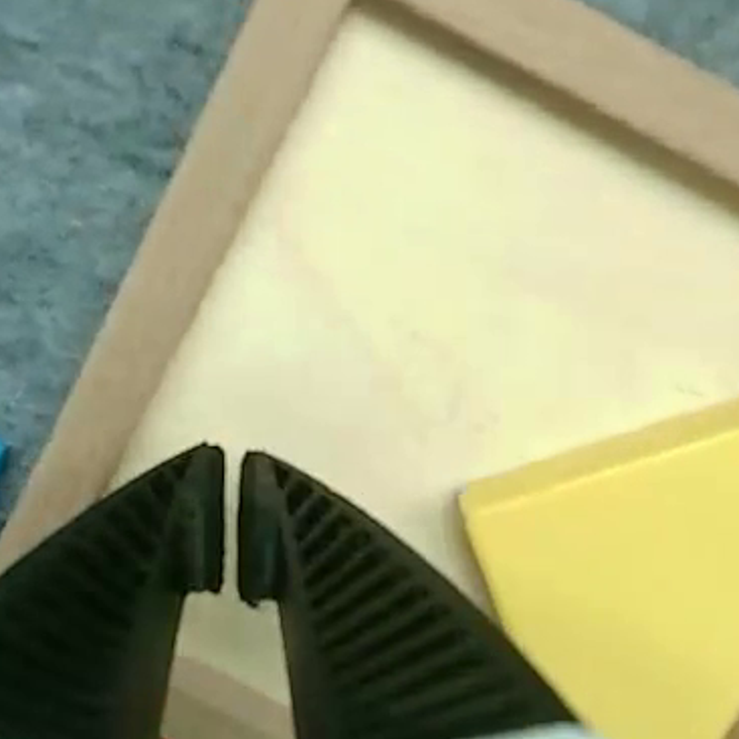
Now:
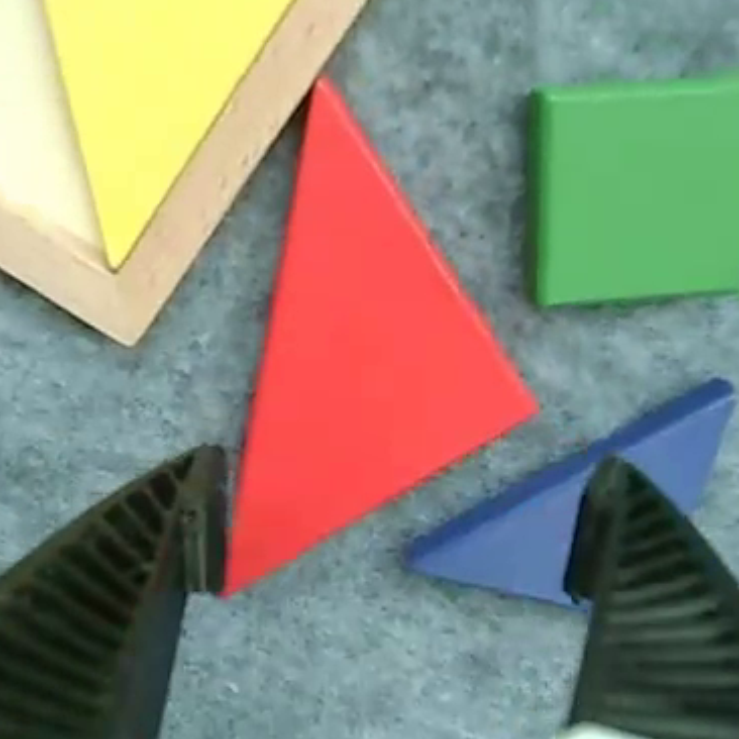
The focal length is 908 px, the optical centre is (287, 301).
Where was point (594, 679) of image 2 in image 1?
on the gripper
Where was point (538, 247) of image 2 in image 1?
out of view
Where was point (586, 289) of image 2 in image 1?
out of view
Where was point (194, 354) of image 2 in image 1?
out of view
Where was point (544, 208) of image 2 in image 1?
out of view
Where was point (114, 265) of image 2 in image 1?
out of view
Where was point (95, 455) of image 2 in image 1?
out of view
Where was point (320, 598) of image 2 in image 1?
out of view
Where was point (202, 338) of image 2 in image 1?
out of view
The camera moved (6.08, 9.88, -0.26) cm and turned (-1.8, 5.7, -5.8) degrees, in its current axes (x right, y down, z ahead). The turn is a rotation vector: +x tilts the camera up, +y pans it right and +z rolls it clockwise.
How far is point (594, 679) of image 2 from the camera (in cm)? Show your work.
In image 1: it moves with the camera, so can't triangulate
Estimated depth ≈ 8.3 cm
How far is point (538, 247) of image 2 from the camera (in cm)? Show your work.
In image 1: out of view, so can't triangulate
Estimated depth ≈ 14.8 cm
